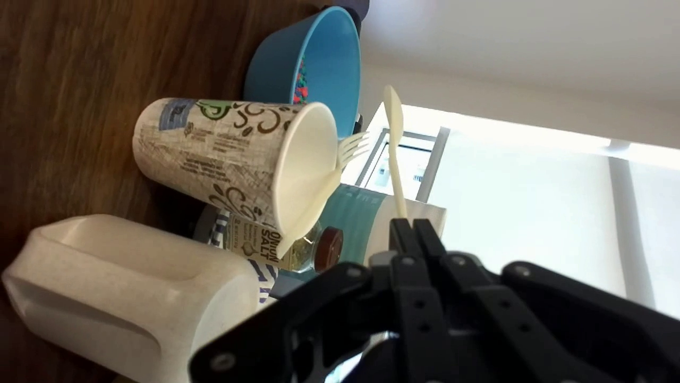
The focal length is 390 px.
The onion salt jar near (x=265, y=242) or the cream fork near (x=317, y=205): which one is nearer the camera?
The cream fork is closer.
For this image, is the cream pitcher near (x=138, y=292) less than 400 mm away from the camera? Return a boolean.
True
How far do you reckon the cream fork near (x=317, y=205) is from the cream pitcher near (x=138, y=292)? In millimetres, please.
130 mm
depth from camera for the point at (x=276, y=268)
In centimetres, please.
Approximately 43.3 cm.
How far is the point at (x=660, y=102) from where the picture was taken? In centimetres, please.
About 147.1 cm from the camera.
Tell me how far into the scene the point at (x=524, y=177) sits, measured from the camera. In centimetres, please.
Approximately 140.9 cm.
